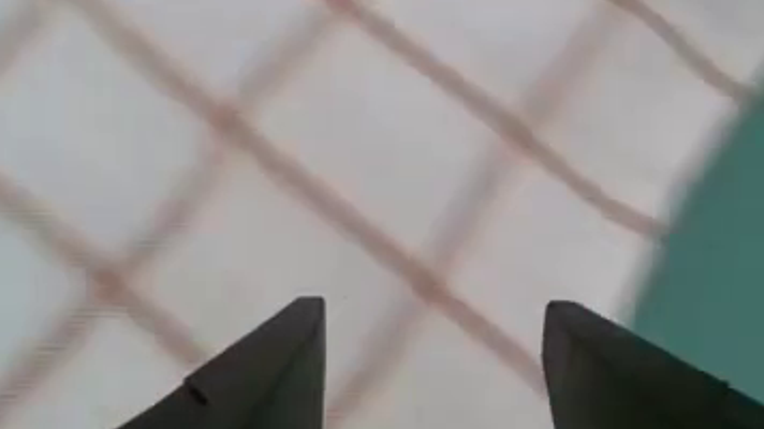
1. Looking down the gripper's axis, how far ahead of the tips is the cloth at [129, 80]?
4.3 inches.
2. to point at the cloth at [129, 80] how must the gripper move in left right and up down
Left by 3.2 inches, then up by 0.8 inches.
